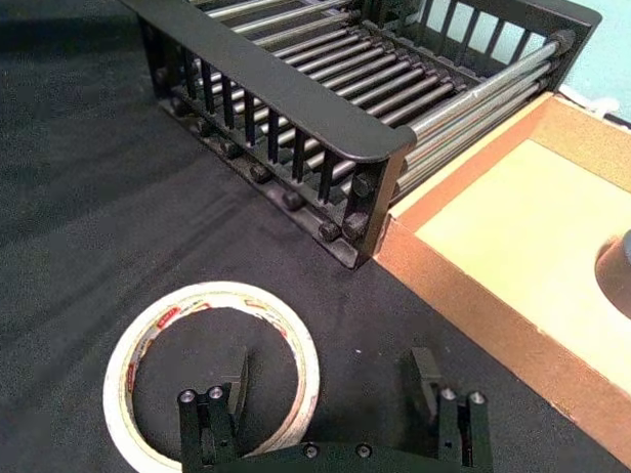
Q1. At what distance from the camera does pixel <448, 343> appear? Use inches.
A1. 8.0

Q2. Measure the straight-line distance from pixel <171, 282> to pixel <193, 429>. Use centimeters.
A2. 9.0

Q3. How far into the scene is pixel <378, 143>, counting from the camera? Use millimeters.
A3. 164

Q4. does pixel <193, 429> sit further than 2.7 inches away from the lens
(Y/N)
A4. Y

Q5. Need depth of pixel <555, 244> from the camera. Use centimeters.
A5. 25.4

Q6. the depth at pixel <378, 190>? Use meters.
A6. 0.179

